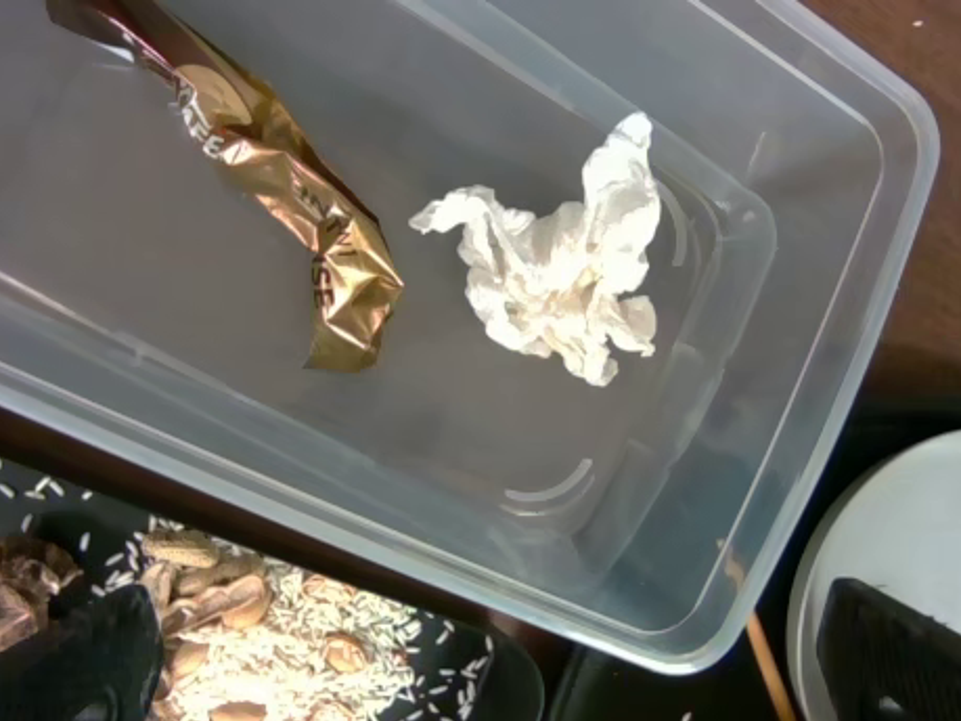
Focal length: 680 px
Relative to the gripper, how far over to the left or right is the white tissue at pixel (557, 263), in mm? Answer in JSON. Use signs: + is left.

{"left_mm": -23}

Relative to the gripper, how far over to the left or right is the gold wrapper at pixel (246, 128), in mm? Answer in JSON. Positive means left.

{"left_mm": 83}

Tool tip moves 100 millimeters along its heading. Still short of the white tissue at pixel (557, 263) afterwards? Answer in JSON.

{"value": true}

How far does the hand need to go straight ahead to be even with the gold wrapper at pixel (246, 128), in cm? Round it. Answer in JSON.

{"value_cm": 17}

